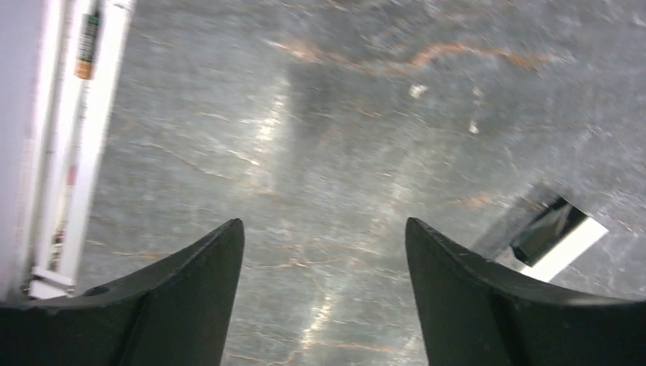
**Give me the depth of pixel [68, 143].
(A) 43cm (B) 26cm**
(B)

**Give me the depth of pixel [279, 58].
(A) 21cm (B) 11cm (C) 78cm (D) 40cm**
(A)

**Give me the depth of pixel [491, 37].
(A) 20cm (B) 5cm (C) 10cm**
(A)

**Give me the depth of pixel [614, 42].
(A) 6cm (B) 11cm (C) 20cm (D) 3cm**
(C)

